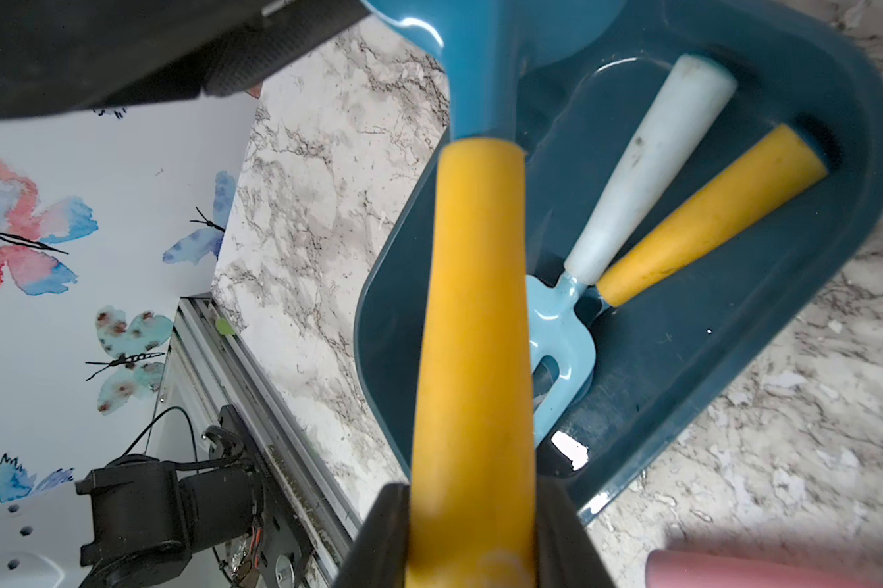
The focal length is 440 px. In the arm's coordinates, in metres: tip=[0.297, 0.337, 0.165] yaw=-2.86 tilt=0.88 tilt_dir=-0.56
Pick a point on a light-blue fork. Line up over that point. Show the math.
Light-blue fork: at (562, 339)
Spot straight below the gripper: (626, 438)
Error right in the picture ≈ -0.046 m
Error up in the picture ≈ 0.033 m
Picture right, in the arm's axes = (cos(yaw), sin(yaw)) = (cos(-2.86), sin(-2.86)) = (-0.961, -0.278)
Picture up, in the arm's axes = (-sin(yaw), cos(yaw)) = (0.278, -0.961)
Move = error right * picture right + error up * picture up = -0.046 * (-0.961, -0.278) + 0.033 * (0.278, -0.961) = (0.053, -0.019) m
Target = tip + move = (0.297, 0.337) + (0.053, -0.019) = (0.350, 0.318) m
Length of the move = sqrt(0.053^2 + (-0.019)^2) = 0.056 m
Lined up already (within 0.02 m)? 0.056 >= 0.02, so no
